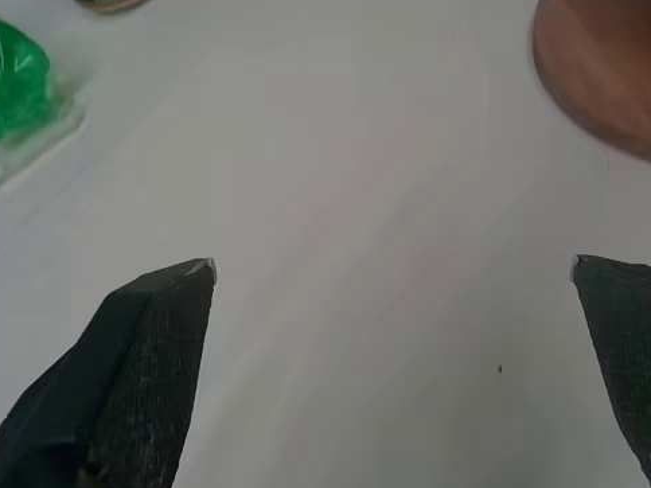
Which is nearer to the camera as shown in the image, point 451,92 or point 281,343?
point 281,343

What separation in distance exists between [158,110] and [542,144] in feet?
0.67

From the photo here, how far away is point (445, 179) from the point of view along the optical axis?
22.7 centimetres

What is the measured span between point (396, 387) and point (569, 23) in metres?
0.18

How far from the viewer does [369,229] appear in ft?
0.74

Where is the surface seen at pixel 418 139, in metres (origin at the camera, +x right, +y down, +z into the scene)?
(0.043, -0.048, 0.240)

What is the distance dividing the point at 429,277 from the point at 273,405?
0.251 feet

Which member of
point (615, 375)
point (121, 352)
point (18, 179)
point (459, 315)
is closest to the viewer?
point (121, 352)

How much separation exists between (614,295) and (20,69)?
0.997ft

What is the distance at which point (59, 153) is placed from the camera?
30.3cm

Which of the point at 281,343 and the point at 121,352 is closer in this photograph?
the point at 121,352

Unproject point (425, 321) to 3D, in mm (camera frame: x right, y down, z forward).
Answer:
(38, 29, 199)

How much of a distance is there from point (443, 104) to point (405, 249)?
0.08 meters

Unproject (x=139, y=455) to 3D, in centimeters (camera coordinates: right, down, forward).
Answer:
(-2.4, 2.7, 7.0)

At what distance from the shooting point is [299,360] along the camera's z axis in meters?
0.21

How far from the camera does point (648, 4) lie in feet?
0.76

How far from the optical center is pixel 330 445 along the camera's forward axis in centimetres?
18.6

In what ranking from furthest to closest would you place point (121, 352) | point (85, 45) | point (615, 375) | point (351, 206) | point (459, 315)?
point (85, 45) → point (351, 206) → point (459, 315) → point (615, 375) → point (121, 352)

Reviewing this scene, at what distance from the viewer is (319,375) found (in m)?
0.20

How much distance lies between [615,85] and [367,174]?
0.11m

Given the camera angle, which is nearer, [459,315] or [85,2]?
[459,315]

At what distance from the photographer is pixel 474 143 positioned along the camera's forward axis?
0.23 meters

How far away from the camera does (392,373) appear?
0.19m
